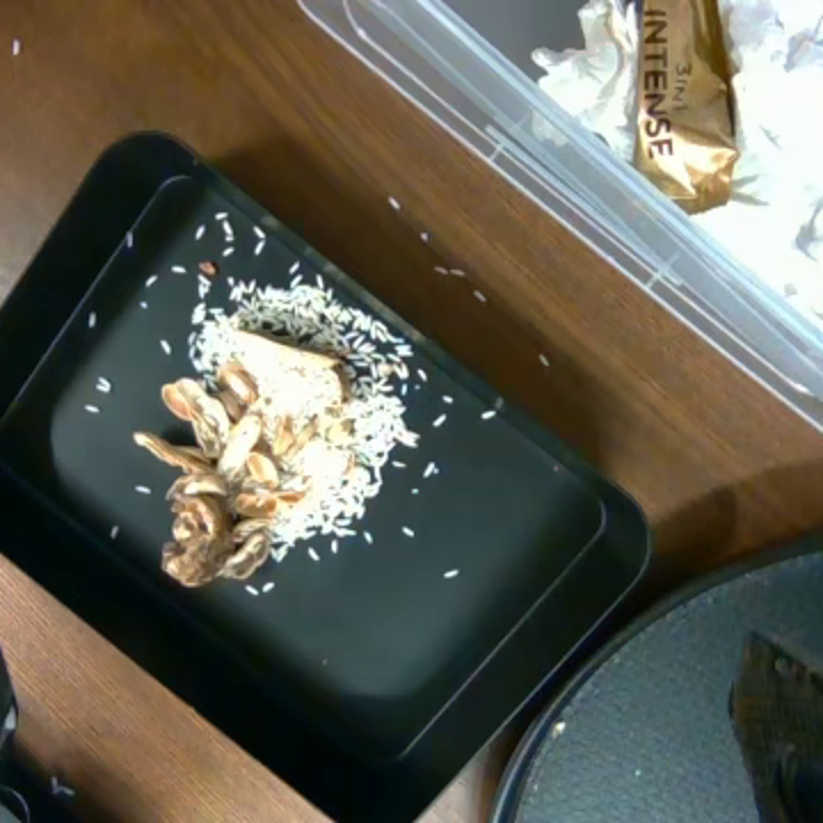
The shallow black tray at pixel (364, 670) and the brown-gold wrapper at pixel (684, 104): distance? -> Just about 10.8 inches.
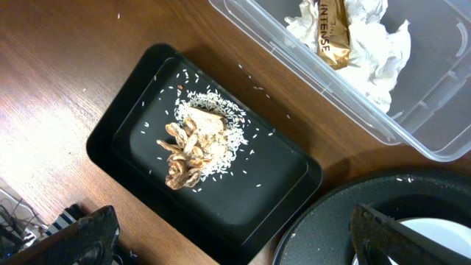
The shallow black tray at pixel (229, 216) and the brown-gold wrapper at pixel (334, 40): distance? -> Just about 10.6 inches.
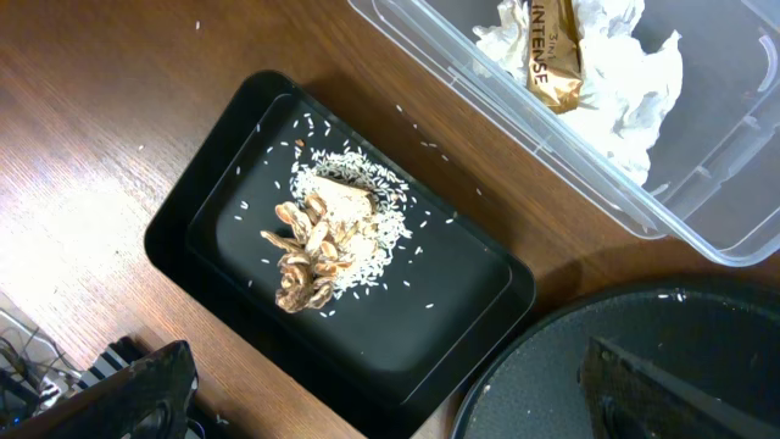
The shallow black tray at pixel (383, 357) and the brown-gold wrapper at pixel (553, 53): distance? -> Just about 10.8 inches.
